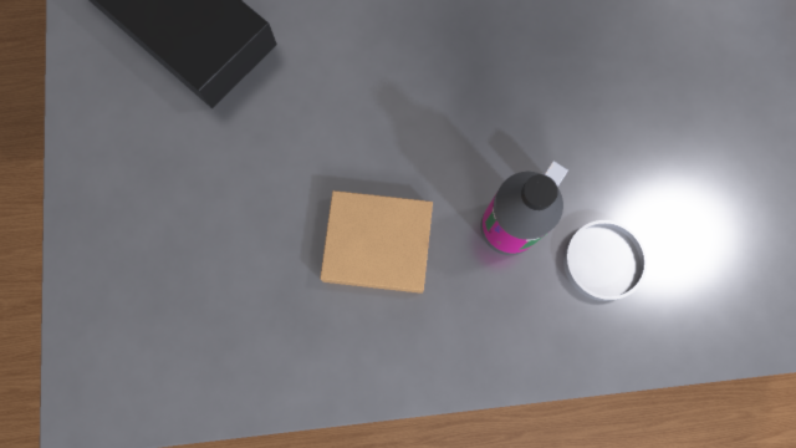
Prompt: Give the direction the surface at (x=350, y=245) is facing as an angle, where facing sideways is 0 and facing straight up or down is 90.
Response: approximately 90°

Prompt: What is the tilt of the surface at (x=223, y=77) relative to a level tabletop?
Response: approximately 89°

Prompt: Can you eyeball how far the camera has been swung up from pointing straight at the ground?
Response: approximately 12°

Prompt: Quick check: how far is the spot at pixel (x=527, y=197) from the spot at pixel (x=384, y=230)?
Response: approximately 7.0 inches

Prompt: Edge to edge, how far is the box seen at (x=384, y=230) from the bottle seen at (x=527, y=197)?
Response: approximately 2.2 inches

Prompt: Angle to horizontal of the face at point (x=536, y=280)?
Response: approximately 0°

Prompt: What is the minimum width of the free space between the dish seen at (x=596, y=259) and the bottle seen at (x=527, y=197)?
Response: approximately 1.3 inches

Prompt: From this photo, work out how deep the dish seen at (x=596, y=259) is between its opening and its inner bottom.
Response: approximately 0.5 inches

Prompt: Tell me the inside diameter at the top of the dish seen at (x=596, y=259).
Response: approximately 3.2 inches

